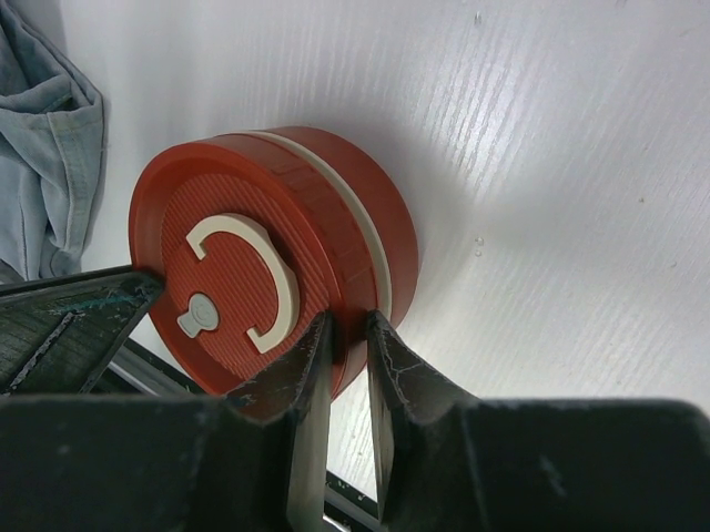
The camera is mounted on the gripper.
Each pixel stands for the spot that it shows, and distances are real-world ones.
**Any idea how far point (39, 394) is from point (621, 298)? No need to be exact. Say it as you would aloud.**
Twenty-three centimetres.

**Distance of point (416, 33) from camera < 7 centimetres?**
Nope.

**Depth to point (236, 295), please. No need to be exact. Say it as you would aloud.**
Seventeen centimetres.

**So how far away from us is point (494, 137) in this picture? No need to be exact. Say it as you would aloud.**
Sixteen centimetres.

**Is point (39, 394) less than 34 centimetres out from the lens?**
Yep.

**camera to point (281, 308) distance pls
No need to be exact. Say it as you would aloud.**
Fifteen centimetres.

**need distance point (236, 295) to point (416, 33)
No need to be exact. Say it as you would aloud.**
Twelve centimetres.

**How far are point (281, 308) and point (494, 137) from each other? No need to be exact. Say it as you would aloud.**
Ten centimetres.

